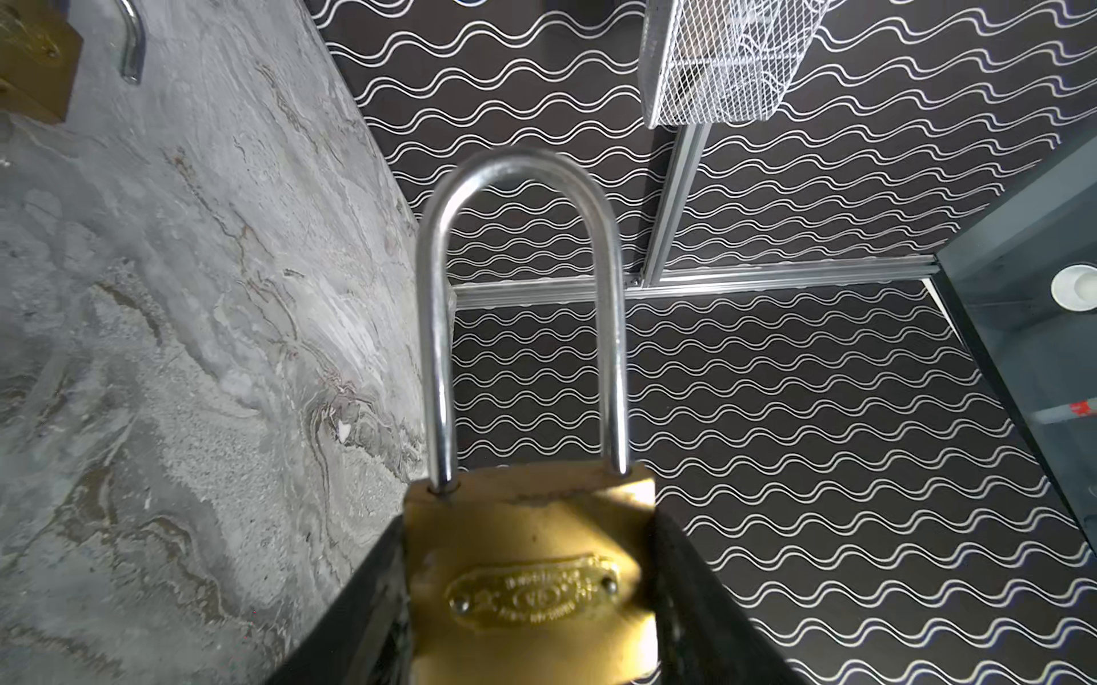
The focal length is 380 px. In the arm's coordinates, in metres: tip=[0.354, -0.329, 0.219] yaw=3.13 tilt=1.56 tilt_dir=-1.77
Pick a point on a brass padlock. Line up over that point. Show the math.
Brass padlock: at (527, 555)
Spot straight below the gripper: left of the picture
Gap right in the picture: about -0.008 m (measured parallel to the ground, though from here the point appears right of the landing spot)
Gap up in the picture: about -0.006 m
Picture right, in the arm's axes = (cos(yaw), sin(yaw)) = (cos(3.13), sin(3.13)) = (-1.000, 0.012)
Picture up, in the arm's axes = (-sin(yaw), cos(yaw)) = (-0.012, -1.000)
Move = gap right * picture right + gap up * picture up = -0.008 * (-1.000, 0.012) + (-0.006) * (-0.012, -1.000) = (0.008, 0.006) m
Goal = tip + move = (0.354, -0.329) + (0.008, 0.006) = (0.362, -0.323) m
Length of the move = sqrt(0.008^2 + 0.006^2) = 0.010 m
Lined up already (within 0.02 m)? 0.010 < 0.02, so yes
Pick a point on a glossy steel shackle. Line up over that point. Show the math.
Glossy steel shackle: at (508, 162)
Spot straight below the gripper: left of the picture
Gap right in the picture: about -0.072 m (measured parallel to the ground, though from here the point appears right of the landing spot)
Gap up in the picture: about 0.041 m
Picture right, in the arm's axes = (cos(yaw), sin(yaw)) = (cos(3.13), sin(3.13)) = (-1.000, 0.012)
Picture up, in the arm's axes = (-sin(yaw), cos(yaw)) = (-0.012, -1.000)
Move = gap right * picture right + gap up * picture up = -0.072 * (-1.000, 0.012) + 0.041 * (-0.012, -1.000) = (0.072, -0.042) m
Goal = tip + move = (0.354, -0.329) + (0.072, -0.042) = (0.426, -0.371) m
Length of the move = sqrt(0.072^2 + (-0.042)^2) = 0.083 m
Lined up already (within 0.02 m)? 0.083 >= 0.02, so no
